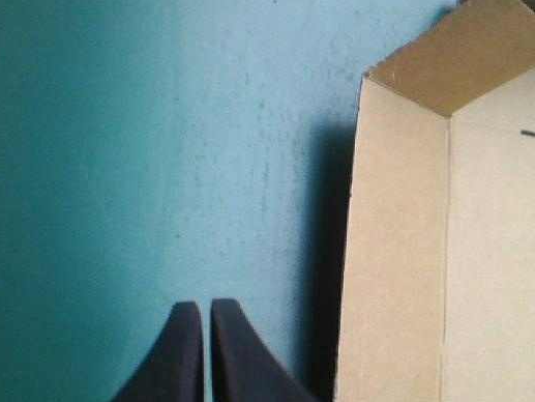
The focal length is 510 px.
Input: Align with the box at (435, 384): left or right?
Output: right
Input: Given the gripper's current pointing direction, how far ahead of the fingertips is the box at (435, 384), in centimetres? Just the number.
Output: 18.6
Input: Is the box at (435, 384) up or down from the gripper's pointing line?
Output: down
